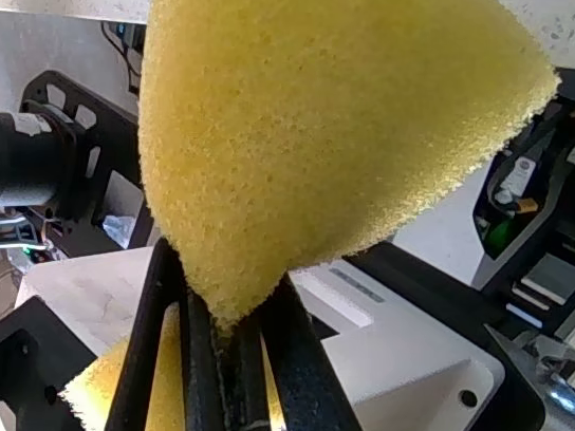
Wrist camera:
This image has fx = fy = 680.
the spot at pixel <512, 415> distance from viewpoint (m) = 0.420
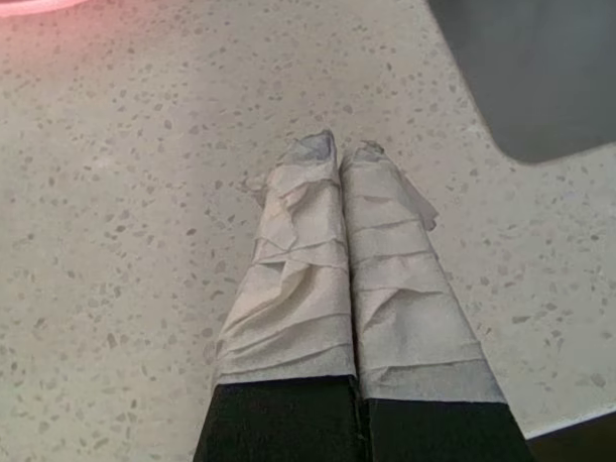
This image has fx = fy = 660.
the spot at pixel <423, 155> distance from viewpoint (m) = 0.293
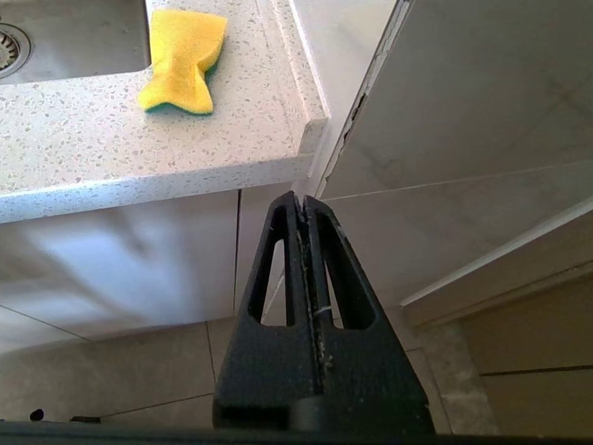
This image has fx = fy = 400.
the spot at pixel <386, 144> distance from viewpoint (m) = 0.306
